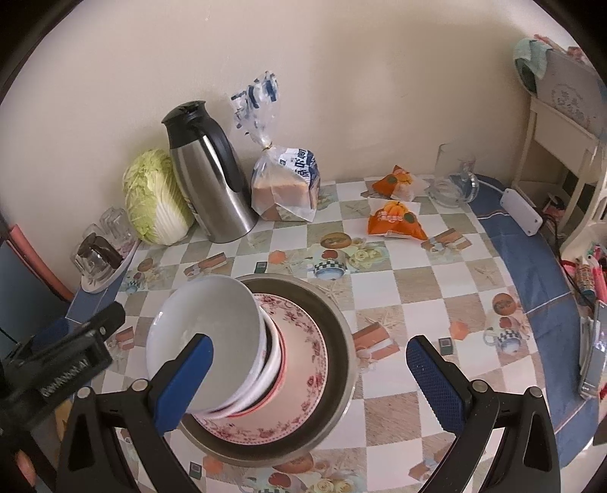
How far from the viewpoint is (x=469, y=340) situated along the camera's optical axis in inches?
9.93

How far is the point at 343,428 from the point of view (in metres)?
0.22

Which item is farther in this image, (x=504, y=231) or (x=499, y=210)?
(x=499, y=210)

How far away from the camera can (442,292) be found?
30.5cm

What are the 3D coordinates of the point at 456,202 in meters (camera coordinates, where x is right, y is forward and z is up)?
(0.309, 0.399, 0.135)

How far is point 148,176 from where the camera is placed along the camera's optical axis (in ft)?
1.09

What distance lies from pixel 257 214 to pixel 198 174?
0.16 meters

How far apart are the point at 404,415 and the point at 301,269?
264mm

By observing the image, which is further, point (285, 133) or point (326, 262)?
point (285, 133)

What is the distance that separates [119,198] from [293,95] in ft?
1.88

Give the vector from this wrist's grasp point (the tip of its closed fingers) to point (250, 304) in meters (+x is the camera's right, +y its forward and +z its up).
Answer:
(-0.044, 0.040, 0.009)

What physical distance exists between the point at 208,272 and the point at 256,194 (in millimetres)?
167

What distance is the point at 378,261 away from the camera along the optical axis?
0.36 meters

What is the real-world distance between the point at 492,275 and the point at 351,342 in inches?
11.11

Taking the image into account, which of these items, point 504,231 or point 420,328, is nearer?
point 420,328

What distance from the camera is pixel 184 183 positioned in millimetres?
352

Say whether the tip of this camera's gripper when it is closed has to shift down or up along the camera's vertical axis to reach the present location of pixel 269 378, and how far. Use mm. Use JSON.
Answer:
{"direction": "down", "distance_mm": 51}

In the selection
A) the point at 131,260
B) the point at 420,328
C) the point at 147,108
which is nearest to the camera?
the point at 420,328

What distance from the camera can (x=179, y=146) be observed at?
303mm

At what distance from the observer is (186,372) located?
78 mm

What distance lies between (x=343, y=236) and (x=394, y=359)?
22.6cm

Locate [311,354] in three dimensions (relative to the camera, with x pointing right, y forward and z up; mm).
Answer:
(4, 247, -96)

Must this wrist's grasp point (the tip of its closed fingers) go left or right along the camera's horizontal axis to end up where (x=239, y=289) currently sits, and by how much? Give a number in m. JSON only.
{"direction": "left", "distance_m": 0.055}

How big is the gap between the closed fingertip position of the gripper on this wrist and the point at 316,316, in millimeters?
133

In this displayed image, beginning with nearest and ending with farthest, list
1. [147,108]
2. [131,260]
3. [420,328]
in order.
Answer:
1. [420,328]
2. [147,108]
3. [131,260]

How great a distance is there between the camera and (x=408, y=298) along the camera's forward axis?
310 mm

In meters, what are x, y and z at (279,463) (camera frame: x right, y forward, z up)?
(-0.026, 0.158, -0.181)
